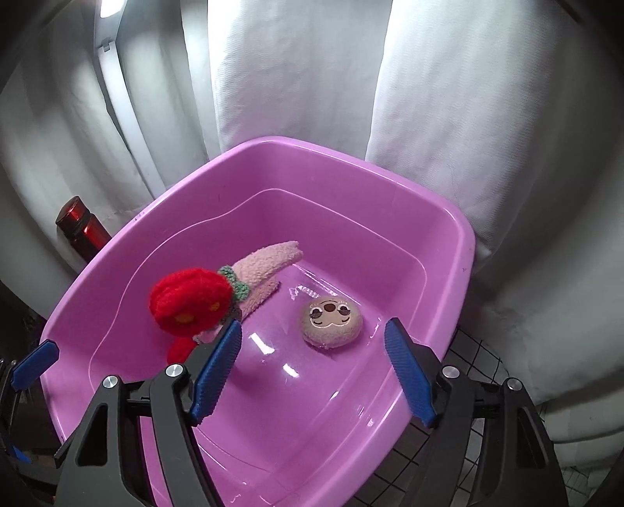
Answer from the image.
Input: Is the round sloth-face plush small enough across to fit a 4 cm opening? Answer in JSON.
Output: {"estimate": false}
Input: distance from camera to the round sloth-face plush, in centimeters? A rough figure will do. Answer in JSON.
Output: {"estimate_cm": 28}
